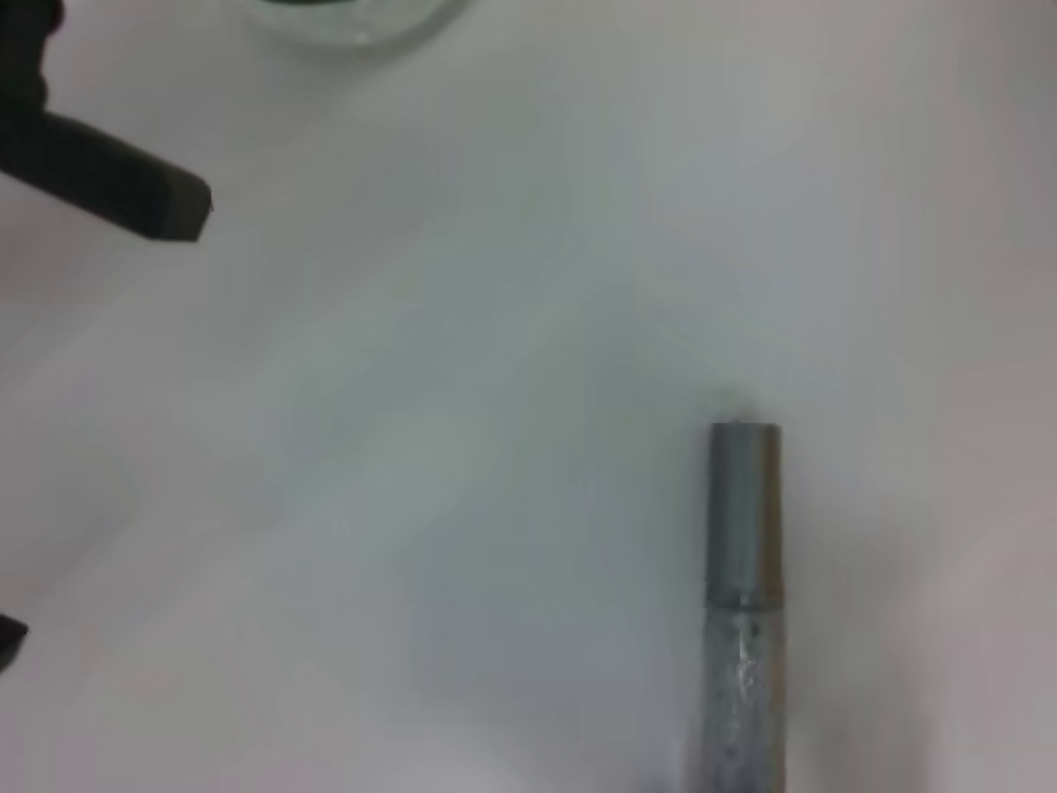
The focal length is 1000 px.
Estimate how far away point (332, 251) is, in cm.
19.4
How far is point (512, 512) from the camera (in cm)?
19.0
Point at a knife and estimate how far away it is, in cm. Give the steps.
Location: (744, 610)
Edges: (708, 606), (784, 608)
Size in pixels = √((784 - 708)² + (608 - 606)²) = 76 px
Real size ≈ 1.3 cm
Distance from the camera = focal length · real size / size in pixels = 1000 · 1.3 / 76 = 17.1 cm
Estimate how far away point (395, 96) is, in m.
0.194
